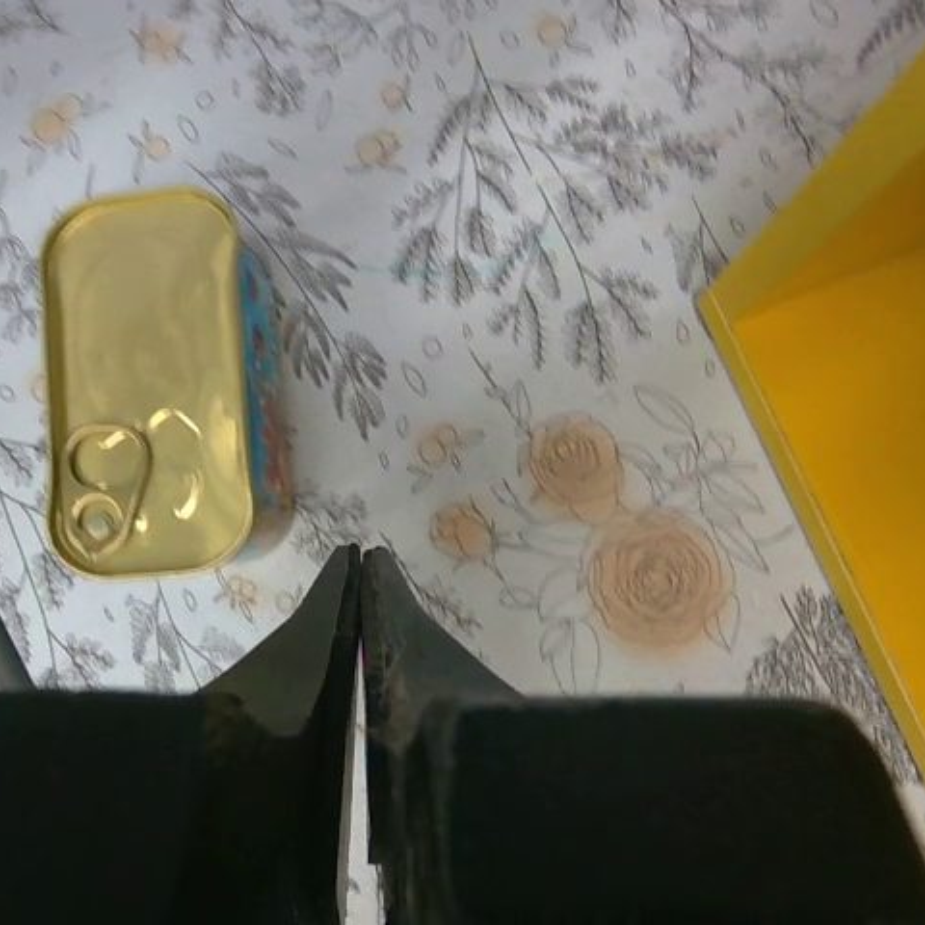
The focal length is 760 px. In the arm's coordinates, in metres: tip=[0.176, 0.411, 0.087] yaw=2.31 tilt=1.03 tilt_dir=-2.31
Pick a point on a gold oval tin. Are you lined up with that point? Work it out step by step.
Gold oval tin: pixel (143, 336)
Going straight down, the gripper lands at: (404, 571)
Gap right in the image ≈ -0.062 m
Gap up in the image ≈ 0.059 m
Image right, in the arm's axes = (cos(yaw), sin(yaw)) = (cos(2.31), sin(2.31)) = (-0.674, 0.739)
Image up, in the arm's axes = (-sin(yaw), cos(yaw)) = (-0.739, -0.674)
Move = gap right × image right + gap up × image up = -0.062 × (-0.674, 0.739) + 0.059 × (-0.739, -0.674) = (-0.002, -0.086) m
New position = tip + move = (0.176, 0.411) + (-0.002, -0.086) = (0.174, 0.325) m
Distance to move = √((-0.002)² + (-0.086)²) = 0.086 m
Lined up (within 0.02 m)? 0.086 ≥ 0.02, so no
